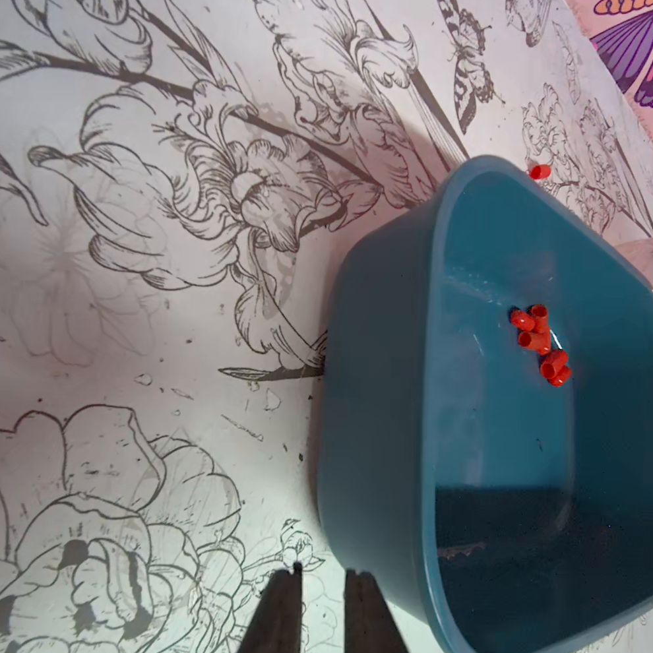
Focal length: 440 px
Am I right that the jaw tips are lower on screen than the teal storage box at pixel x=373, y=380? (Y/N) Y.
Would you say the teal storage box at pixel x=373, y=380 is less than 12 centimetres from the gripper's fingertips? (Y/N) Y.
